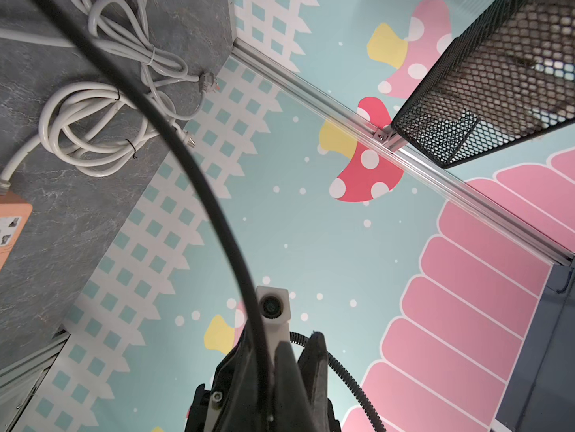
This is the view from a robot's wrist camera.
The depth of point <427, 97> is 27.0 cm.
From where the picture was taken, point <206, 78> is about 51.1 cm away.
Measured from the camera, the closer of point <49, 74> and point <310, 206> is point <49, 74>.
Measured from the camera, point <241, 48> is 62.8 cm away.
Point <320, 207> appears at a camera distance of 65.1 cm.
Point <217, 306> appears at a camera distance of 60.0 cm.
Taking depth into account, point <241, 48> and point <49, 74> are 48.1 cm apart.
